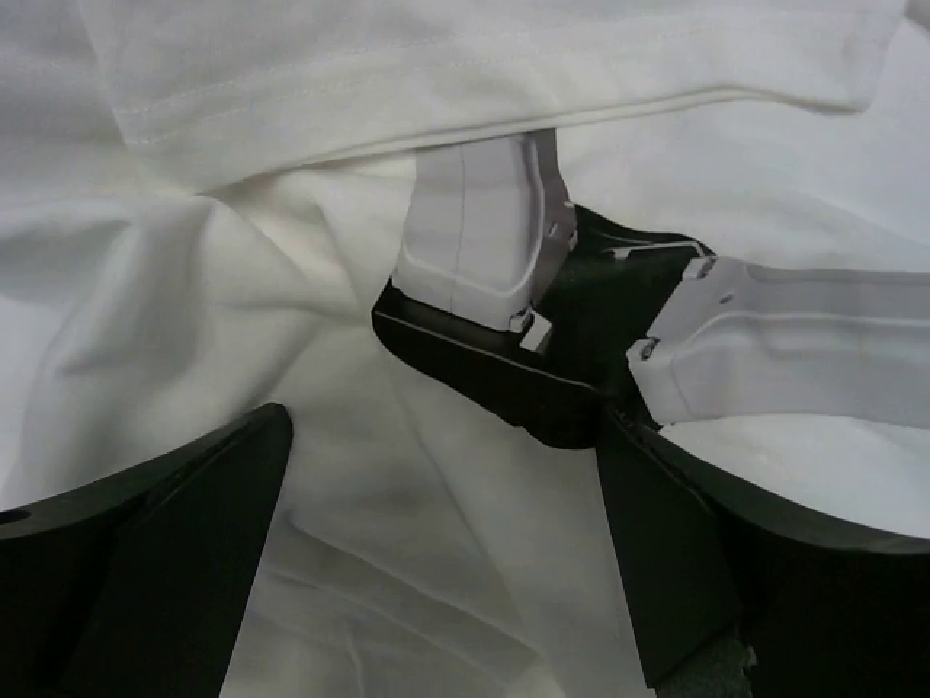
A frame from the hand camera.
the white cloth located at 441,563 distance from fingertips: 37 mm
